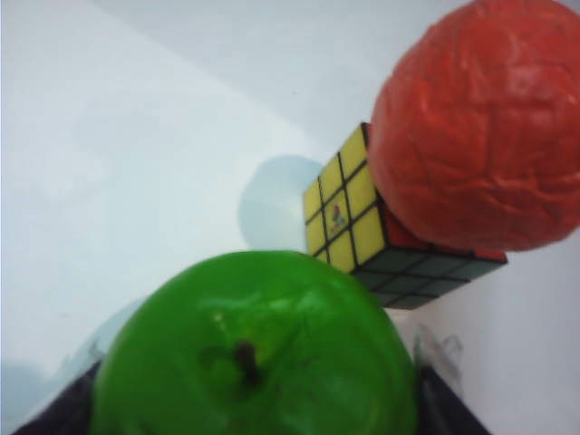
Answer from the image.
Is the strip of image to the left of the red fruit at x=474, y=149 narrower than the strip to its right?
No

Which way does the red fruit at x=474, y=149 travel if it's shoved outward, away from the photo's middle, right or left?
Right

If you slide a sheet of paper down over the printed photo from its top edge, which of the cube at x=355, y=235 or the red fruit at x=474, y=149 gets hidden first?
The red fruit

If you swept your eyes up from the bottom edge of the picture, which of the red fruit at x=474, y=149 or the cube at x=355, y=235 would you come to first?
The cube

